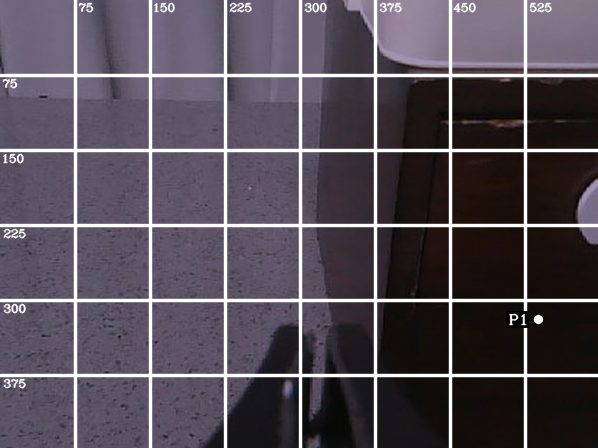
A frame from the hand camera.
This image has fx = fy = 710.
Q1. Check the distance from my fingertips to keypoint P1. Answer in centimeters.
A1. 19.0

